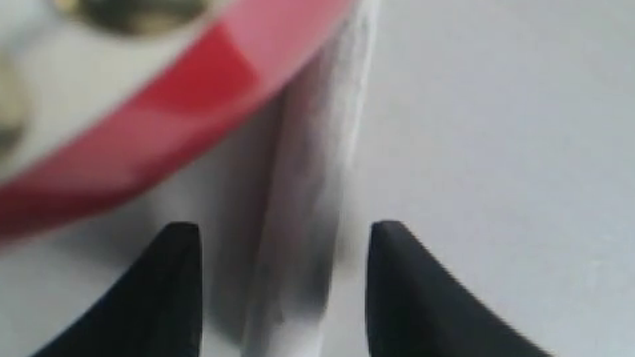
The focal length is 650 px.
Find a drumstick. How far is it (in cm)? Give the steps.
Location: (284, 335)
Edge pixels: (273, 176), (342, 188)
Span in pixels = √((342 − 273)² + (188 − 176)²) = 70 px
Physical span ≈ 1.4 cm
Distance from the camera = focal length × physical span ÷ span in pixels = 650 × 1.4 ÷ 70 = 13.0 cm
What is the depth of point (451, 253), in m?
0.134
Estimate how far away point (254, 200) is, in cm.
13.1
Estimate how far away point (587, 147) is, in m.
0.135
